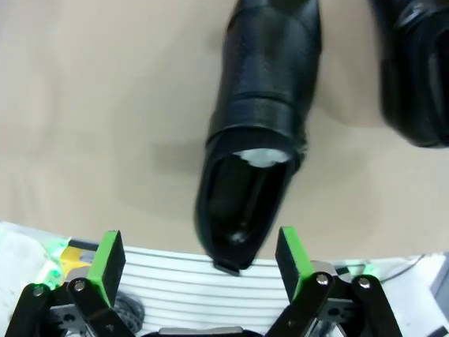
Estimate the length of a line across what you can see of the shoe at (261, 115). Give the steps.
Actual size ≈ 6.3 cm
Opposite edges: (216, 107), (303, 123)
Size in pixels = √((303 - 216)² + (123 - 107)²) = 88 px
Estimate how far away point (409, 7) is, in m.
0.16
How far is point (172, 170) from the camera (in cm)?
29.5
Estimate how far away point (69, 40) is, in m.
0.26
